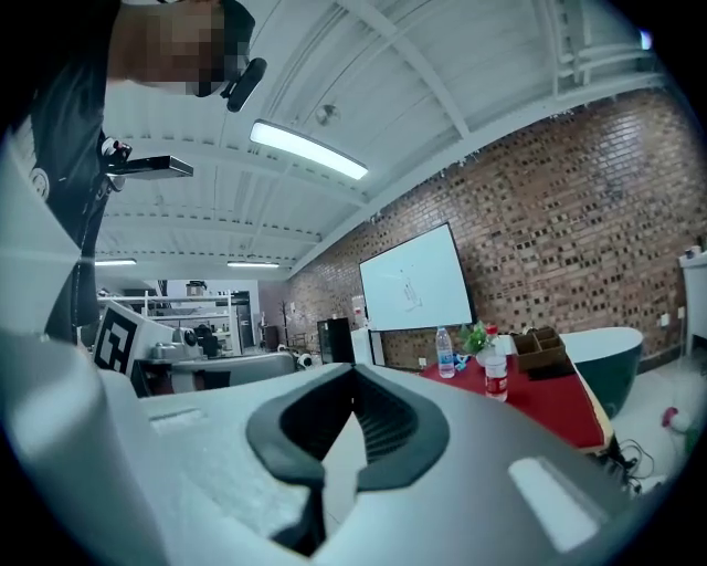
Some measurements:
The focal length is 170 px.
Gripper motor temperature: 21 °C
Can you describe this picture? A wide fisheye view past a dark gripper shows a workshop-like room with a whiteboard on the wall, a red-topped table holding bottles and a plant, and a person at the upper left whose face is blurred.
What distance separates the red-label bottle @ (496,373) from the camera (cm)? 34 centimetres.
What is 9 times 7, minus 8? It's 55.
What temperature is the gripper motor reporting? The gripper motor is reporting 21 °C.
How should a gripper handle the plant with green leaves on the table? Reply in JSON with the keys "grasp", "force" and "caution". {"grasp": "hold it by the pot rather than the leaves", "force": "gentle but steady", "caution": "keep it upright and avoid crushing the leaves"}
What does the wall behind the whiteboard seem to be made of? It seems to be made of brick.
